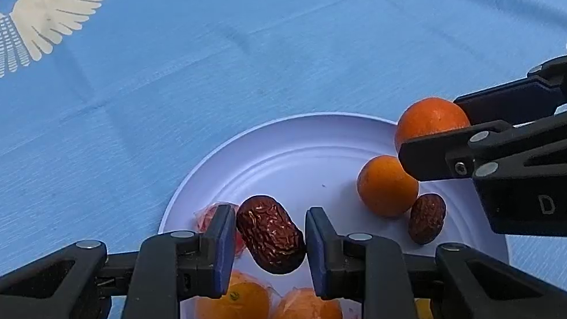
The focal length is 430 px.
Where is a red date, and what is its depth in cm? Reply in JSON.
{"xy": [271, 242], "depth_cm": 14.6}
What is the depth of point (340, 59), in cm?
38.3
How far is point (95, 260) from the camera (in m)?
0.09
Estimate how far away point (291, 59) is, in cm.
38.5
